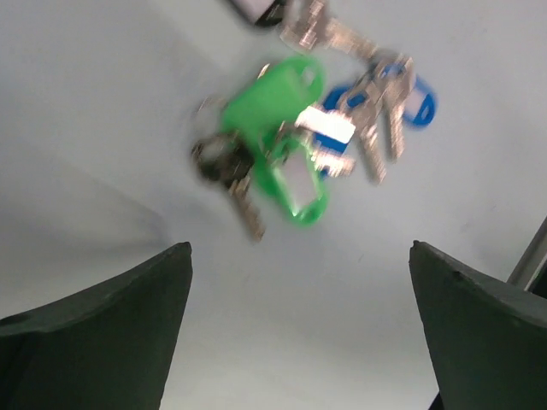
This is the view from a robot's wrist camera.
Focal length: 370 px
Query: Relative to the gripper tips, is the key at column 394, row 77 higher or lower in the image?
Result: higher
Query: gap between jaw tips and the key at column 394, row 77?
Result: 4.0 in
